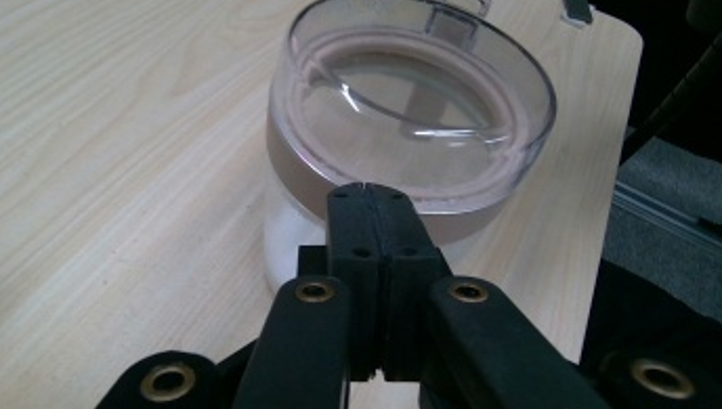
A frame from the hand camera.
Of the two, the spot at (429, 166) and the spot at (30, 221), which one is farther back?
The spot at (30, 221).
Of the two, the spot at (51, 359) and the spot at (250, 82), which is closest to the camera?
The spot at (51, 359).
The spot at (416, 95) — depth?
15.3 centimeters.
From this vantage point, how far off is the spot at (131, 345)?
16.8 centimeters.
